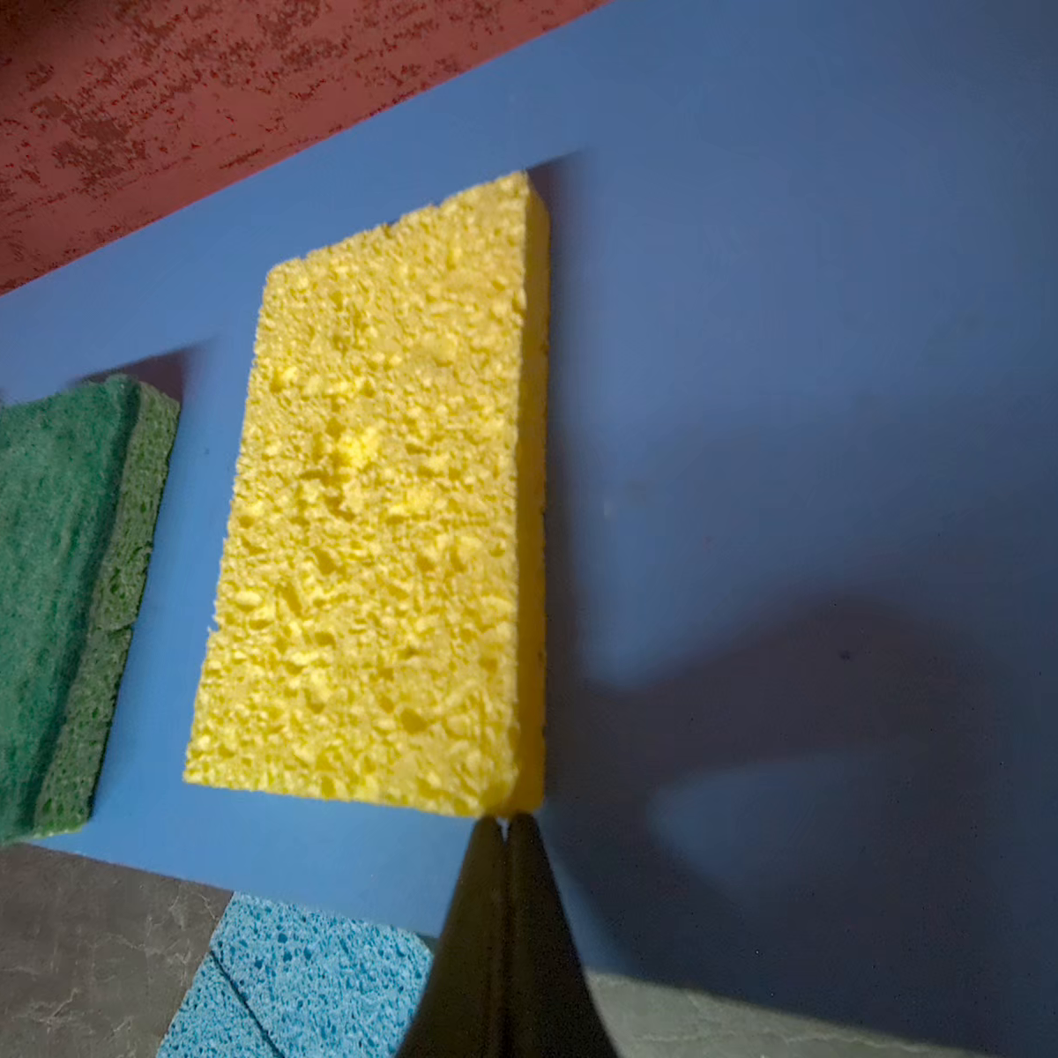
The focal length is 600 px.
nearer the camera? the yellow sponge at (373, 681) or the green sponge at (14, 692)
Answer:
Closer: the yellow sponge
What is the true length of the yellow sponge at (373, 681), not its size in pixels, in mm?
Answer:
Maybe 116 millimetres.
How far apart are the blue sponge at (308, 982) and the yellow sponge at (373, 681) in real space, point to point, in mm?
Answer:
About 230 millimetres, straight-line.
